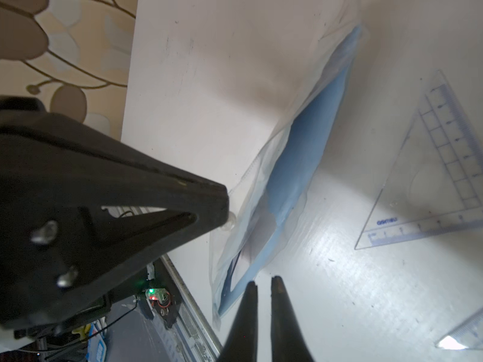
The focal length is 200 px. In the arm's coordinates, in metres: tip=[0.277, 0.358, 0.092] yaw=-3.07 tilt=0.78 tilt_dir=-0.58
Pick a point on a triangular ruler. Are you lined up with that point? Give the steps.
Triangular ruler: at (443, 194)
Where the gripper would land, going straight down: (325, 245)
Offset right in the image ≈ 0.068 m
Offset up in the image ≈ 0.041 m
Image right, in the arm's axes = (cos(yaw), sin(yaw)) = (cos(-3.07), sin(-3.07)) = (-0.997, -0.072)
Image up, in the arm's axes = (-sin(yaw), cos(yaw)) = (0.072, -0.997)
Move = offset right × image right + offset up × image up = 0.068 × (-0.997, -0.072) + 0.041 × (0.072, -0.997) = (-0.065, -0.046) m
Target = tip + move = (0.277, 0.358) + (-0.065, -0.046) = (0.212, 0.312) m
Length of the move = √((-0.065)² + (-0.046)²) = 0.080 m
Lined up (within 0.02 m)? 0.080 ≥ 0.02, so no
